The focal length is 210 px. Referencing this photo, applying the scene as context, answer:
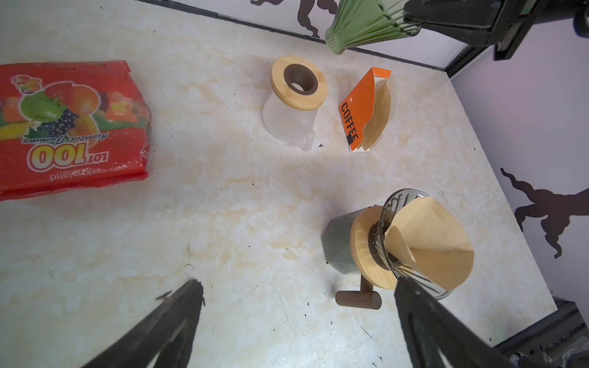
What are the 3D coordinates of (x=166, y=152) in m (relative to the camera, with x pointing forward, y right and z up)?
(0.324, -0.208, 0.034)

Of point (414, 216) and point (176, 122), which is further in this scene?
point (176, 122)

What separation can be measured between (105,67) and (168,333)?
0.363 metres

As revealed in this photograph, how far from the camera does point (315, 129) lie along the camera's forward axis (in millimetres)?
445

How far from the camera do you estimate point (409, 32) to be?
205 mm

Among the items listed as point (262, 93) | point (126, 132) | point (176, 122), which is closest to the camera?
point (126, 132)

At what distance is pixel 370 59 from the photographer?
23.72 inches

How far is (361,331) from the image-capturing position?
1.086ft

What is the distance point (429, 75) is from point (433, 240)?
64.7 centimetres

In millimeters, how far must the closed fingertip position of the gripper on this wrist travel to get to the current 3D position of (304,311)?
262

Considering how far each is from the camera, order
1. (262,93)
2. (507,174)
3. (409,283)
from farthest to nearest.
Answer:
(507,174), (262,93), (409,283)

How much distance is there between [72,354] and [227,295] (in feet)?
0.524

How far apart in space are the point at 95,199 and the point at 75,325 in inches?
5.35

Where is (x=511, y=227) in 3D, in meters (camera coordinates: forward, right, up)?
(0.553, 0.573, -0.133)

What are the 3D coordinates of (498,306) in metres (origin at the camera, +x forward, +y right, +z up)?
(0.444, 0.431, -0.267)

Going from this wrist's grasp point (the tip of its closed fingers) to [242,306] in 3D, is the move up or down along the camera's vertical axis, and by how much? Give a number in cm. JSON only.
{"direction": "down", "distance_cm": 12.2}

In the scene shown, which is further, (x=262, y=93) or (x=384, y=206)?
(x=262, y=93)

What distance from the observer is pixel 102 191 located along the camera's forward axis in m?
0.280

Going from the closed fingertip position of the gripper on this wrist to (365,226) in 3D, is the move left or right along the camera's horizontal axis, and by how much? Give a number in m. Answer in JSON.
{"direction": "right", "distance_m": 0.090}

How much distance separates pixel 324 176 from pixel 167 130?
28.5 centimetres

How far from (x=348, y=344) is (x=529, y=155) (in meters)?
0.718

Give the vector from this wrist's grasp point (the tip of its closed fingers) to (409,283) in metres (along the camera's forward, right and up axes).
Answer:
(-0.007, 0.048, 0.008)

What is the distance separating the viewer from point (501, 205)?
57.3 centimetres

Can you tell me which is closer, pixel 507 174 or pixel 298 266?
pixel 298 266

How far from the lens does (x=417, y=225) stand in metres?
0.254

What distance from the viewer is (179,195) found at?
0.309 metres

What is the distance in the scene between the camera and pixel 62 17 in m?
0.342
